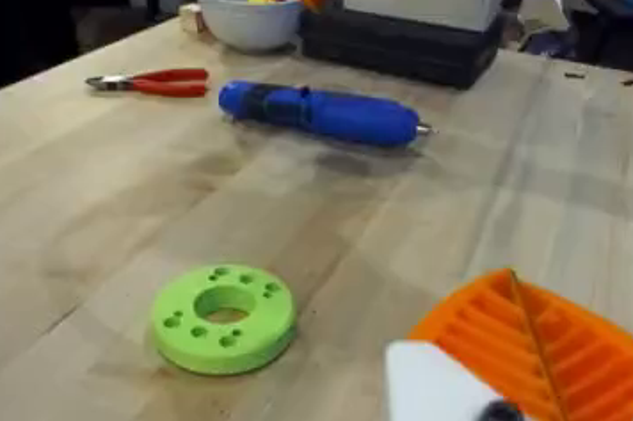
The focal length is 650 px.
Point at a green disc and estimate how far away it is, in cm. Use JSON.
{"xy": [224, 317], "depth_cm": 41.8}
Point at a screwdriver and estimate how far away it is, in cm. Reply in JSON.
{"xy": [351, 118], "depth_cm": 62.4}
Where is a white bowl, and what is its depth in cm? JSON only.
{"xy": [251, 27], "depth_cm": 81.2}
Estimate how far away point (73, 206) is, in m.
0.522
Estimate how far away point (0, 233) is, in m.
0.486
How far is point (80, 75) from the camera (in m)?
0.750
